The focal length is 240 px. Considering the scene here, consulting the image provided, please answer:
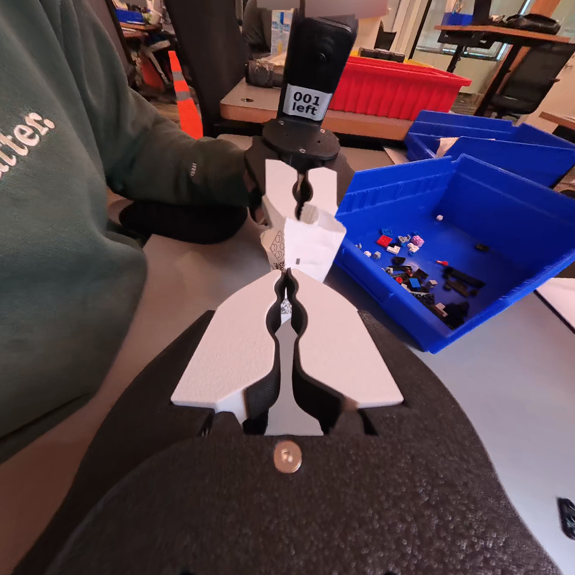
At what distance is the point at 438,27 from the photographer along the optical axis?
266.8 centimetres

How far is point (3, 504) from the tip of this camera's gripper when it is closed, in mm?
227

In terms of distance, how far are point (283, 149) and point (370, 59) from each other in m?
0.896

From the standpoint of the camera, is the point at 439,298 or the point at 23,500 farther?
the point at 439,298

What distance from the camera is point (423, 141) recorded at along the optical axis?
0.641 meters

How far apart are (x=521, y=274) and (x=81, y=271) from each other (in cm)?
53.7

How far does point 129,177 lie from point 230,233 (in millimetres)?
151

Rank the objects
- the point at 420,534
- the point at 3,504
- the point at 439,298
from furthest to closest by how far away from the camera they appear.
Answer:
the point at 439,298 > the point at 3,504 > the point at 420,534

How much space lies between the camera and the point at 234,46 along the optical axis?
102.4 cm

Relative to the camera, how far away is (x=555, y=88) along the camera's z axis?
3494mm

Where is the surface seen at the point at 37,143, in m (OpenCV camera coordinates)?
(-0.175, -0.101, 0.169)

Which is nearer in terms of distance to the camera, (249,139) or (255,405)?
(255,405)

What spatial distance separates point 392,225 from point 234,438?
42.7 centimetres

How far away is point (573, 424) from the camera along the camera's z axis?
218mm

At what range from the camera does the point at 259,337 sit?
0.084 m

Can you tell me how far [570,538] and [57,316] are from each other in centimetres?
39.1

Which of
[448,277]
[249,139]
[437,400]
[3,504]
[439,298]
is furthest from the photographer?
[249,139]

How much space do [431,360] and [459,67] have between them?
22.417ft

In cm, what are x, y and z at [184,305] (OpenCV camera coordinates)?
(-11.2, 2.0, 26.4)

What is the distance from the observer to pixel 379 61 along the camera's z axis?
2.568ft

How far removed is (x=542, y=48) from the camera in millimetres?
2743

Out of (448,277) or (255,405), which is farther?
(448,277)

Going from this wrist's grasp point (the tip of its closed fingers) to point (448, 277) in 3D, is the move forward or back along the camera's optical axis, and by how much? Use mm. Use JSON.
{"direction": "forward", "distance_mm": 185}

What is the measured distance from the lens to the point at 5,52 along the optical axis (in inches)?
6.09

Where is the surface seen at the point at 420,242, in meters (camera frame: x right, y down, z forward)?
(0.205, -0.069, 0.371)

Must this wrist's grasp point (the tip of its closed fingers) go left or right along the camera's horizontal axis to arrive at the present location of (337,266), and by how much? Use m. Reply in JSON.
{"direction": "right", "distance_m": 0.068}

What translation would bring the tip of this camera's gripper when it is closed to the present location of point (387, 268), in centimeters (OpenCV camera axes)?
(13.6, -1.8, 18.3)
